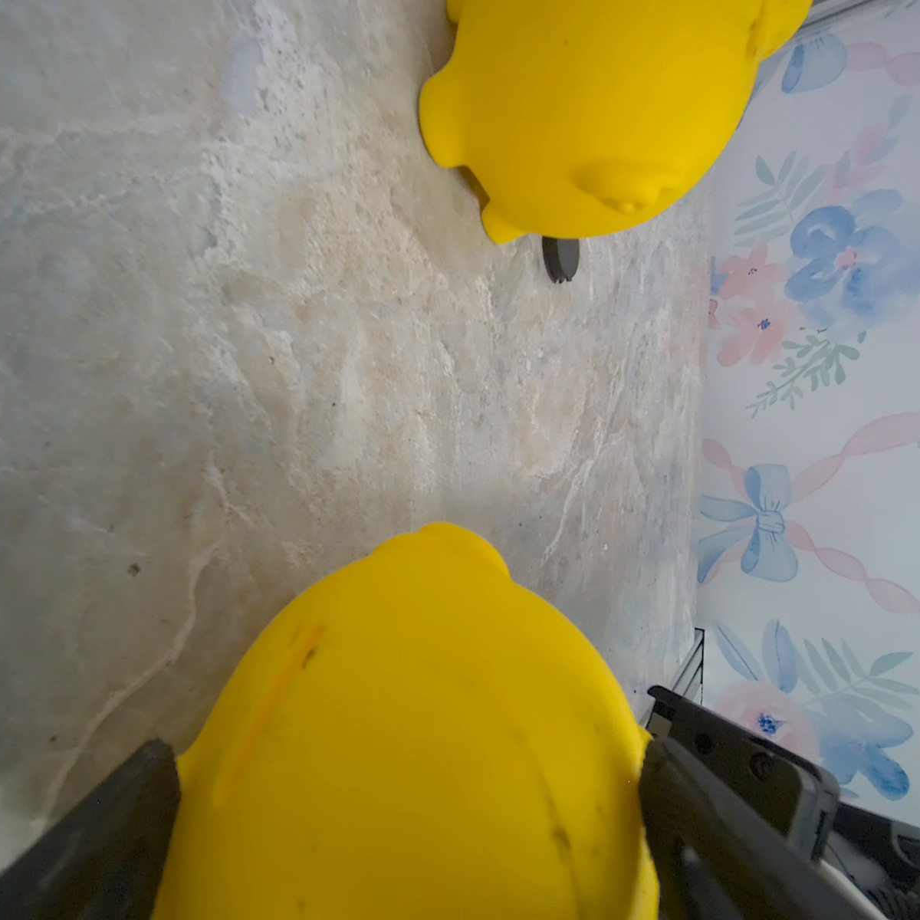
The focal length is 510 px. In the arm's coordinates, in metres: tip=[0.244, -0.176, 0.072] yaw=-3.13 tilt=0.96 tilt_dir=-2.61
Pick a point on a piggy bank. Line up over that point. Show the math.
Piggy bank: pixel (587, 103)
Spot straight below the gripper: (411, 760)
Error right in the picture: about 0.083 m
Error up in the picture: about 0.148 m
Picture right, in the arm's axes = (cos(yaw), sin(yaw)) = (cos(-3.13), sin(-3.13)) = (-1.000, -0.012)
Picture up, in the arm's axes = (-sin(yaw), cos(yaw)) = (0.012, -1.000)
Move = error right * picture right + error up * picture up = 0.083 * (-1.000, -0.012) + 0.148 * (0.012, -1.000) = (-0.081, -0.149) m
New position = tip + move = (0.244, -0.176) + (-0.081, -0.149) = (0.163, -0.325) m
Length of the move = sqrt((-0.081)^2 + (-0.149)^2) = 0.170 m
Lined up before the move (within 0.02 m)? 0.170 >= 0.02, so no
